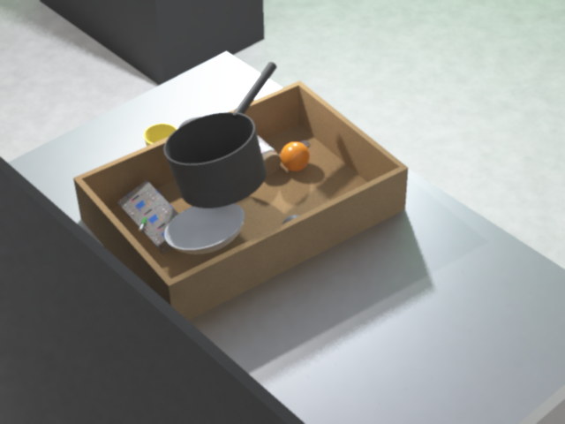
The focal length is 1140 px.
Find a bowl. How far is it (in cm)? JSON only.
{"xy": [204, 229], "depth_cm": 240.5}
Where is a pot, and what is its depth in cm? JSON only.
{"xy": [215, 144], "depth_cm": 252.8}
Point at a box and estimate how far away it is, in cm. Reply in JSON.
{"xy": [150, 209], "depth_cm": 246.5}
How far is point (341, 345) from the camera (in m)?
2.231
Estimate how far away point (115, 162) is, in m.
2.477
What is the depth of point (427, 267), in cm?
238.9
